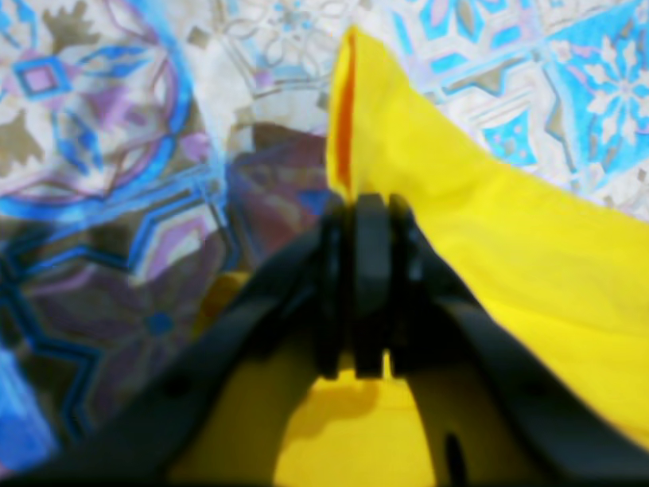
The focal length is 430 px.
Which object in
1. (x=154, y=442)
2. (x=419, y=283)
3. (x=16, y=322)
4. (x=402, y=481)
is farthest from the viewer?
(x=402, y=481)

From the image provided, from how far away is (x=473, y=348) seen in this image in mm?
69

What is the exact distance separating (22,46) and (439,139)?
15.3cm

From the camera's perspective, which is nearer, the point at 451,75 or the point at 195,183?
the point at 195,183

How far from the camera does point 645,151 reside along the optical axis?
240mm

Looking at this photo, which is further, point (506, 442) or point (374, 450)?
point (374, 450)

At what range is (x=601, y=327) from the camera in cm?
21.6

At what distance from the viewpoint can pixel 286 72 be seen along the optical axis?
6.95 inches

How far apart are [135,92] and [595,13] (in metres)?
0.241

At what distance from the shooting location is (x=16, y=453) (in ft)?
0.491

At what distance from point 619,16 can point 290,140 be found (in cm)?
21.3

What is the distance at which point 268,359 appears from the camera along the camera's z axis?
81 mm

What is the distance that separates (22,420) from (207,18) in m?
0.154

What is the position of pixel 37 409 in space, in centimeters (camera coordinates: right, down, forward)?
(-9.5, 5.5, 15.1)

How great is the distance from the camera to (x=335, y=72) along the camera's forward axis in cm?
17.8

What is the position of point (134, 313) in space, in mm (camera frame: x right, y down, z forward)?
(-67, 25, 160)

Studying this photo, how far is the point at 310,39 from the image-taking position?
0.180 meters

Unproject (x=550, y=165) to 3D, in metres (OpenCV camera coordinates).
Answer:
(0.118, -0.041, 0.216)

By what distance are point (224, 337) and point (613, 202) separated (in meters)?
0.239

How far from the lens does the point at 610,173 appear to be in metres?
0.231

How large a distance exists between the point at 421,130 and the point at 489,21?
0.079 meters

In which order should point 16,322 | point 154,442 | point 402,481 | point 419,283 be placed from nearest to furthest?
1. point 154,442
2. point 419,283
3. point 16,322
4. point 402,481

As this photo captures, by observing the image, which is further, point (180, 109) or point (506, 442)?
point (180, 109)
